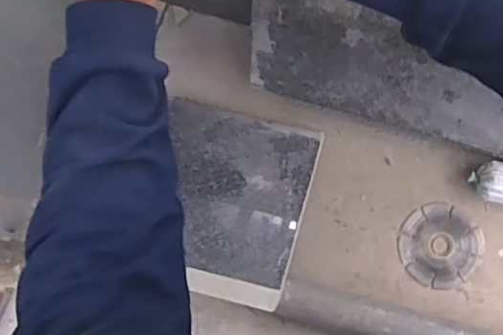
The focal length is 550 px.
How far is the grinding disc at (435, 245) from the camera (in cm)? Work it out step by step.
Endpoints: (396, 243), (484, 243)
Physical size ≈ 11.0 cm
Apparent size = 484 − 396 = 88 px
Distance from the camera = focal length × physical size / apparent size = 550 × 11.0 / 88 = 68.8 cm
